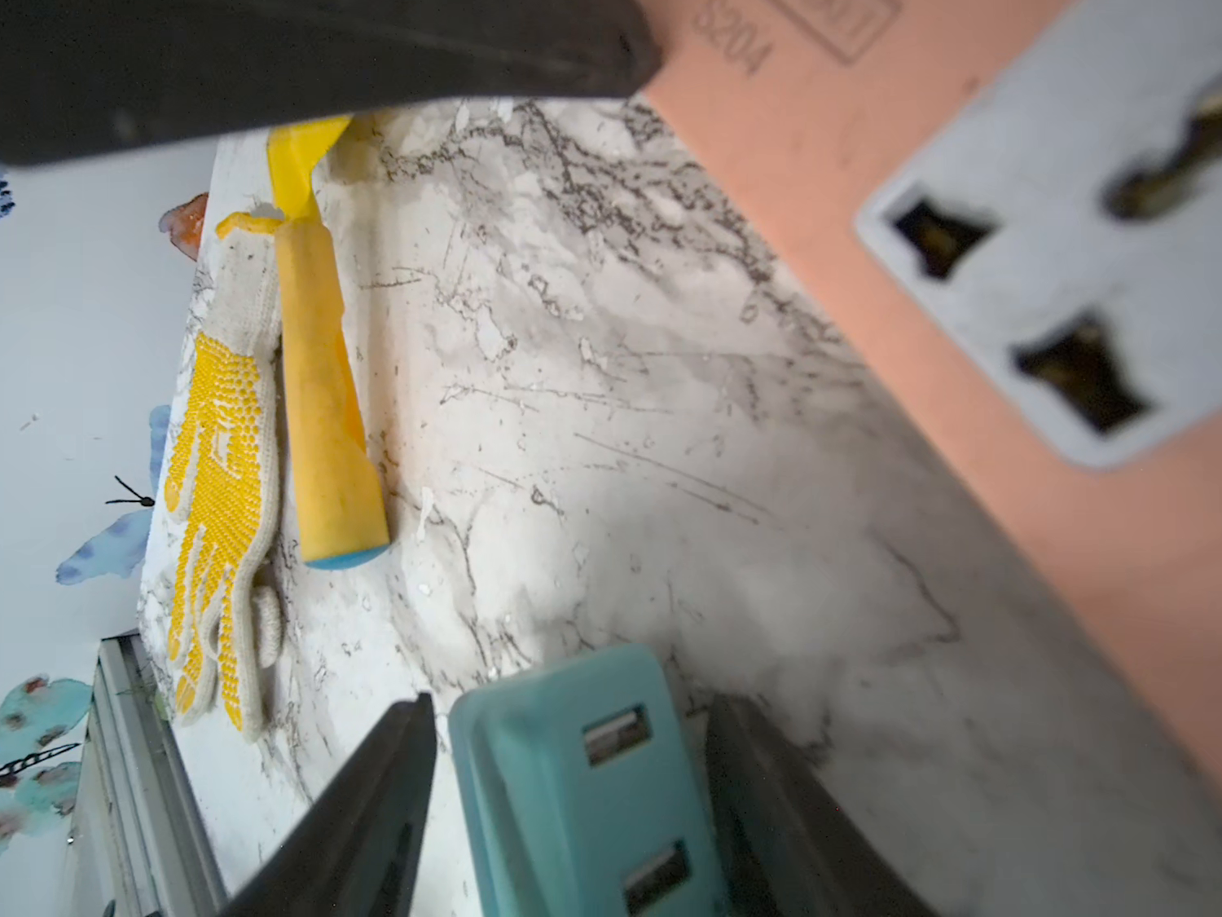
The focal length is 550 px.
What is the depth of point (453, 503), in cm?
15.6
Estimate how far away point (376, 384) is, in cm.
18.7
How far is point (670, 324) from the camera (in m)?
0.113
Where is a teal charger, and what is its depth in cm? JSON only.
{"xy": [586, 820], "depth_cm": 8.3}
